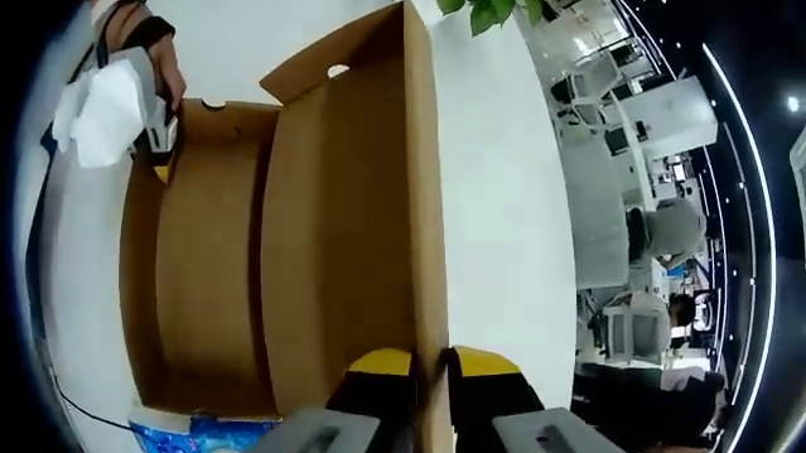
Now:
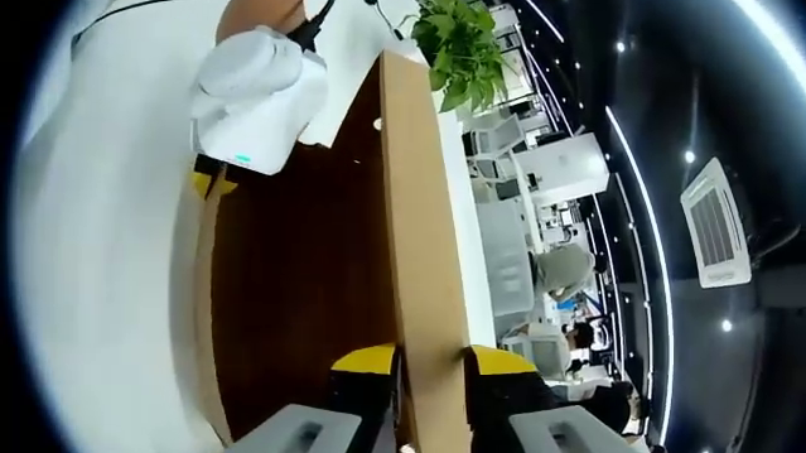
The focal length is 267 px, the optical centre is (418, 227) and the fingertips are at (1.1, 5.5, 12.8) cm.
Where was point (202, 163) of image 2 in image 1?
[155, 158]
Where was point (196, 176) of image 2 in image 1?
[156, 169]
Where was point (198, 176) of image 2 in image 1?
[157, 169]
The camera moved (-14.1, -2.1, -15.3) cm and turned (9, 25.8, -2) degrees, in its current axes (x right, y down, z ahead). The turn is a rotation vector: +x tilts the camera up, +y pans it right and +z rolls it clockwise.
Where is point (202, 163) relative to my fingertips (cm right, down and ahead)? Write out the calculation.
Same point in image 1: (155, 158)
Lens distortion: too large to triangulate
Depth by eye ≈ 17.9 cm
Right of the camera ≈ -19.8 cm
Down from the camera ≈ -5.9 cm
Offset = (right, down, depth) - fingertips = (-19.8, -5.9, 17.9) - (1.1, 5.5, 12.8) = (-20.9, -11.4, 5.1) cm
Would closing now pinch that exact spot? no
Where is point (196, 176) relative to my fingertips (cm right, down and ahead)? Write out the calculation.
Same point in image 1: (156, 169)
Lens distortion: too large to triangulate
Depth by eye ≈ 19.2 cm
Right of the camera ≈ -22.1 cm
Down from the camera ≈ -5.1 cm
Offset = (right, down, depth) - fingertips = (-22.1, -5.1, 19.2) - (1.1, 5.5, 12.8) = (-23.2, -10.6, 6.4) cm
Would closing now pinch that exact spot? no
